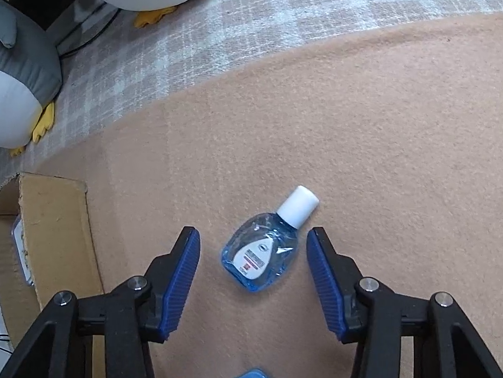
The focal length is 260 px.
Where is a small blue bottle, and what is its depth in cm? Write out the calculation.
Position in the image: (259, 253)
Endpoints: (234, 277), (315, 196)
Span in pixels = sqrt((315 - 234)**2 + (277 - 196)**2) = 115 px
Actual span ~ 5.4 cm
Depth = focal length * actual span / span in pixels = 260 * 5.4 / 115 = 12.2 cm
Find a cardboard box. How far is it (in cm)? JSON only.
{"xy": [50, 204], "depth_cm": 15.0}
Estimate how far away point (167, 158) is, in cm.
16.3
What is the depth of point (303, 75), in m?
0.138
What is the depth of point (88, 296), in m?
0.151
